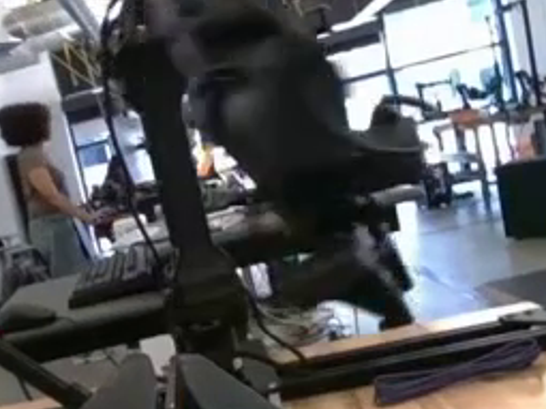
What distance is there between pixel column 392, row 5 and pixel column 459, row 326 in centimetres? Use a full sentence. The distance separating pixel column 392, row 5 and pixel column 459, row 326 is roughly 513 cm.
Give me the direct distance from pixel column 534, row 313 to pixel column 465, row 108. Measure in centimetres. Use a full sentence. Taking depth into account, pixel column 534, row 313 and pixel column 465, row 108 are 492 cm apart.
Pixel column 459, row 326 closer than pixel column 465, row 108? Yes or no? yes
Given pixel column 534, row 313 and pixel column 273, row 127, return the one closer to the camera. Use a full sentence. Weighing pixel column 534, row 313 against pixel column 273, row 127 for camera distance, the nearer is pixel column 273, row 127.
What is the distance between the camera and pixel column 392, row 5 in centimetres? Use a full sentence. As far as I can tell, pixel column 392, row 5 is 569 cm from the camera.
How far into the scene is pixel column 163, row 61, counting from the camera in centimetres? Use a full sentence. Pixel column 163, row 61 lies at roughly 71 cm from the camera.
What's the straight distance from pixel column 343, row 386 over to pixel column 273, row 127 in centimetres? Use a full sentence. The actual distance between pixel column 343, row 386 and pixel column 273, row 127 is close to 43 cm.
